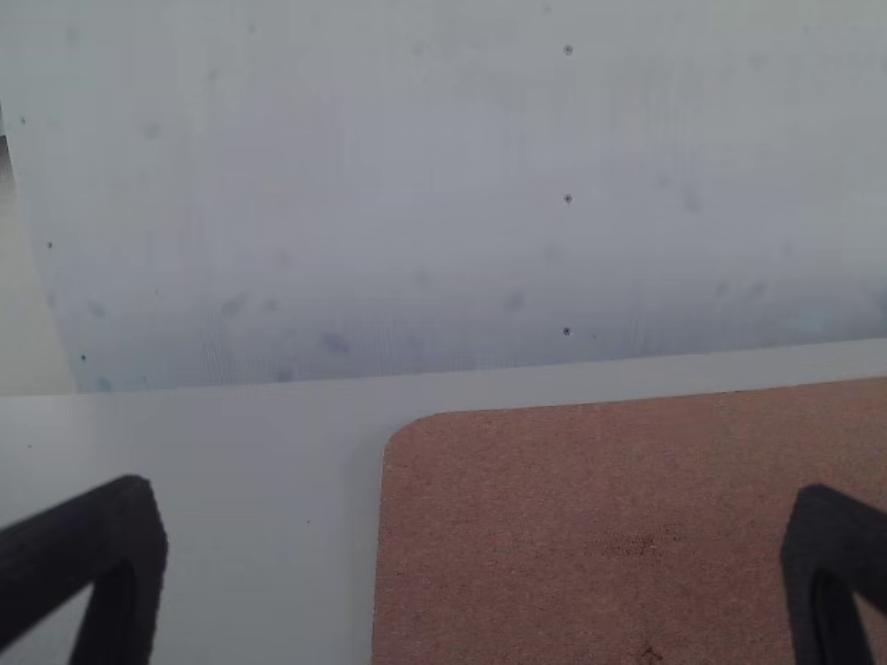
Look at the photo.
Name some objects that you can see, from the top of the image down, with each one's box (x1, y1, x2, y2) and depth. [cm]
1. white panel: [0, 0, 887, 391], 71.4 cm
2. white panel: [0, 339, 887, 665], 40.5 cm
3. brown mat: [373, 380, 887, 665], 36.8 cm

